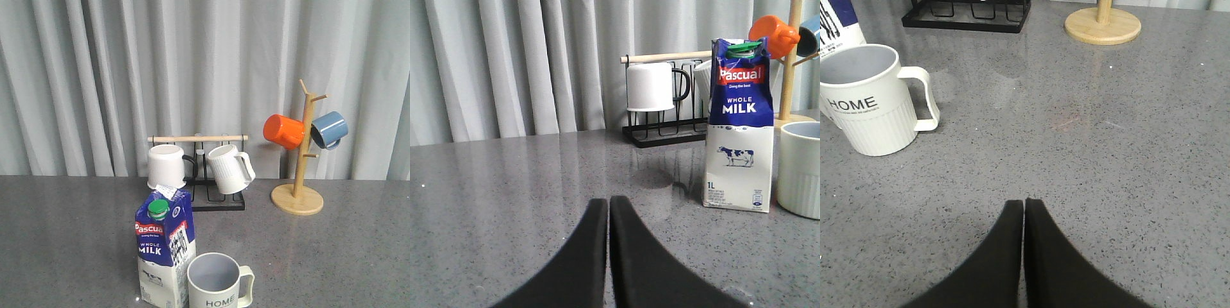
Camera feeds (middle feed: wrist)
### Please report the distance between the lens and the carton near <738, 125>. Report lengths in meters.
0.355 m

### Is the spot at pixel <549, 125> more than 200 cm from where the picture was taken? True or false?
False

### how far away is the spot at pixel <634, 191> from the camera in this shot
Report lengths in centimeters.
45.4 cm

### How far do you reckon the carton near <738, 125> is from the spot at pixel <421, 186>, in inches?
19.0 in

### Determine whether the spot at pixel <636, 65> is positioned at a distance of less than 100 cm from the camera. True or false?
True

